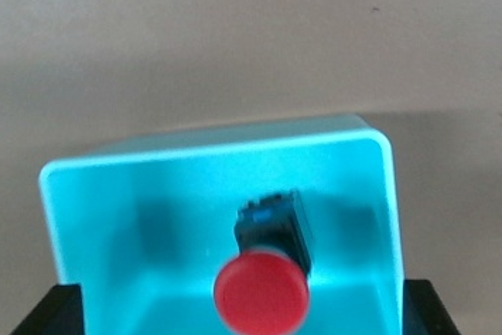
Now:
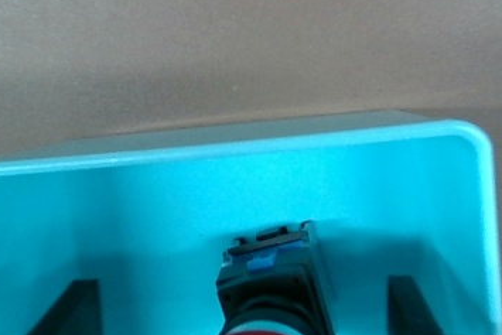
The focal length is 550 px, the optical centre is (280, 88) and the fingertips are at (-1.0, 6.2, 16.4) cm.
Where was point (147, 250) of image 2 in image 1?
[187, 211]
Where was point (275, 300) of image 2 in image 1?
[270, 239]
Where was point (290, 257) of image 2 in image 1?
[281, 214]
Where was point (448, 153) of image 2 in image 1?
[370, 150]
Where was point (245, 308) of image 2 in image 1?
[252, 244]
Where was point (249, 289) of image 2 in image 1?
[255, 233]
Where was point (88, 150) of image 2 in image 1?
[157, 147]
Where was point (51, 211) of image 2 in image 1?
[127, 184]
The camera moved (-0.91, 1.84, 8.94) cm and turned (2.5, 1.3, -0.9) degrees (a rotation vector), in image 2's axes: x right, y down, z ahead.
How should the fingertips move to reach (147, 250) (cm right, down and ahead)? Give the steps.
Match in image 1: (187, 211)
Lens distortion: small
Without the rotation = (187, 211) rotated by (-2.5, -1.3, 0.9) degrees = (171, 235)
Disparity in x = 171 − 147 = 24 px
Pixels from centre = 171 − 280 = -109 px
Depth = (focal length × move right − pixels from centre × move ahead) / disparity = (550 × (-0.91) − (-109) × 8.94) / 24 = (-500.5 − (-974.46)) / 24 = 473.96 / 24 = 19.7 cm
Right of the camera = (x − centre x) × depth / focal length = (147 − 280) × 19.7 / 550 = -4.8 cm
Down from the camera = (y − centre y) × depth / focal length = (250 − 88) × 19.7 / 550 = 5.8 cm
Offset = (right, down, depth) − fingertips = (-4.8, 5.8, 19.7) − (-1.0, 6.2, 16.4) = (-3.8, -0.4, 3.3) cm
Between the fingers? no
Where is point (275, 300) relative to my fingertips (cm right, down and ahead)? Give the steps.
Match in image 1: (270, 239)
Lens distortion: small
Without the rotation = (270, 239) rotated by (-2.5, -1.3, 0.9) degrees = (255, 265)
Disparity in y = 265 − 300 = -35 px
Pixels from centre = 265 − 88 = 177 px
Depth = (focal length × move down − pixels from centre × move ahead) / disparity = (550 × 1.84 − 177 × 8.94) / (-35) = (1012 − 1582.38) / (-35) = -570.38 / (-35) = 16.3 cm
Right of the camera = (x − centre x) × depth / focal length = (275 − 280) × 16.3 / 550 = -0.1 cm
Down from the camera = (y − centre y) × depth / focal length = (300 − 88) × 16.3 / 550 = 6.3 cm
Offset = (right, down, depth) − fingertips = (-0.1, 6.3, 16.3) − (-1.0, 6.2, 16.4) = (0.9, 0.1, -0.1) cm
Between the fingers? yes
